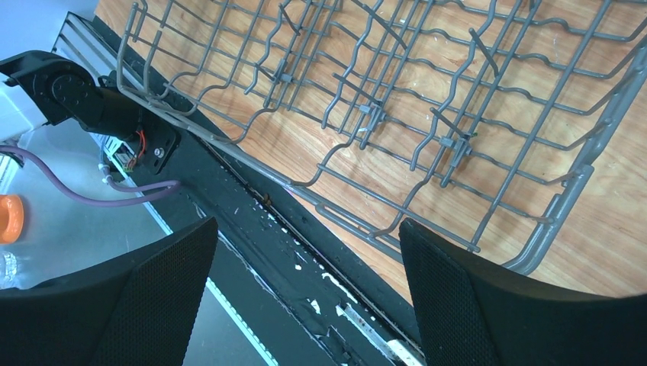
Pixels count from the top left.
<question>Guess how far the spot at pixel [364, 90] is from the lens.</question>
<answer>The spot at pixel [364, 90] lies at roughly 0.335 m from the camera.</answer>
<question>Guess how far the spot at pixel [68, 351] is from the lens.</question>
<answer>The spot at pixel [68, 351] lies at roughly 0.063 m from the camera.</answer>
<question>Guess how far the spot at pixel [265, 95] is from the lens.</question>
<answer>The spot at pixel [265, 95] lies at roughly 0.381 m from the camera.</answer>
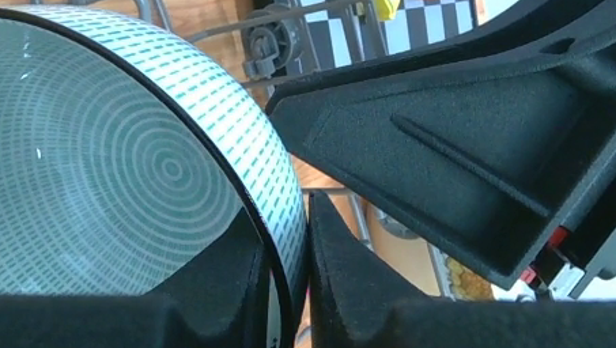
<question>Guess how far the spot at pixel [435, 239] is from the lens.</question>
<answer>The spot at pixel [435, 239] lies at roughly 0.163 m from the camera.</answer>
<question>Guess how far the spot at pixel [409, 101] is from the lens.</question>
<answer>The spot at pixel [409, 101] lies at roughly 0.156 m from the camera.</answer>
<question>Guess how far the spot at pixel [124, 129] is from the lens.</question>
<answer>The spot at pixel [124, 129] lies at roughly 0.147 m from the camera.</answer>
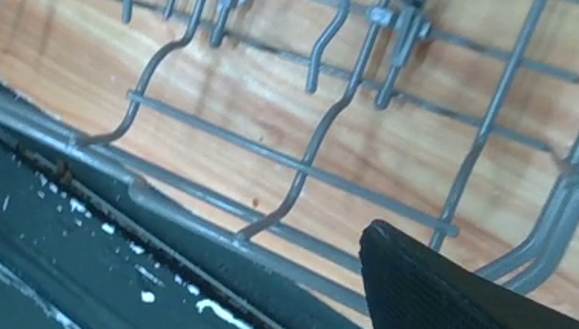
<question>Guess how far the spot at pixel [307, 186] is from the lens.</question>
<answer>The spot at pixel [307, 186] lies at roughly 0.319 m from the camera.</answer>
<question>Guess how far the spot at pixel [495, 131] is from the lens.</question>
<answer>The spot at pixel [495, 131] lies at roughly 0.287 m from the camera.</answer>
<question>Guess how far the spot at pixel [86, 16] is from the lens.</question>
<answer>The spot at pixel [86, 16] lies at roughly 0.343 m from the camera.</answer>
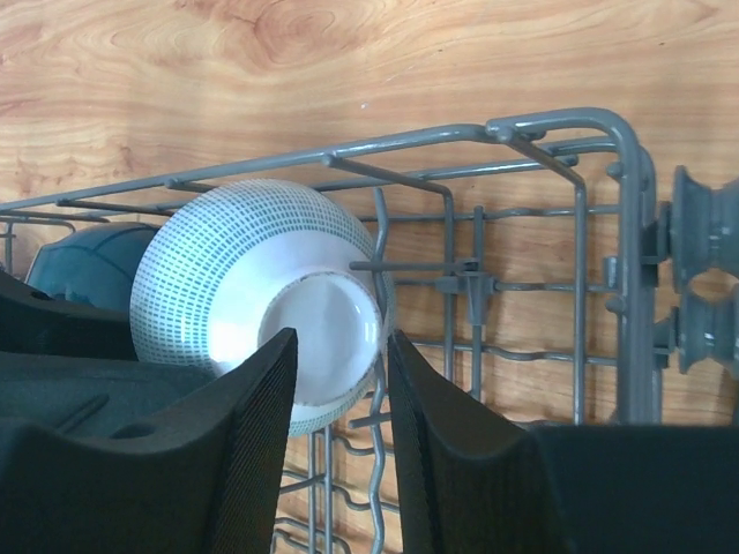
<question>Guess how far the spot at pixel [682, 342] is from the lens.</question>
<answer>The spot at pixel [682, 342] lies at roughly 0.152 m from the camera.</answer>
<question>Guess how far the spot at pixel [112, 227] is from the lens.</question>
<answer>The spot at pixel [112, 227] lies at roughly 0.287 m from the camera.</answer>
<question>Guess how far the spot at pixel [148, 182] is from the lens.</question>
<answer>The spot at pixel [148, 182] lies at roughly 0.213 m from the camera.</answer>
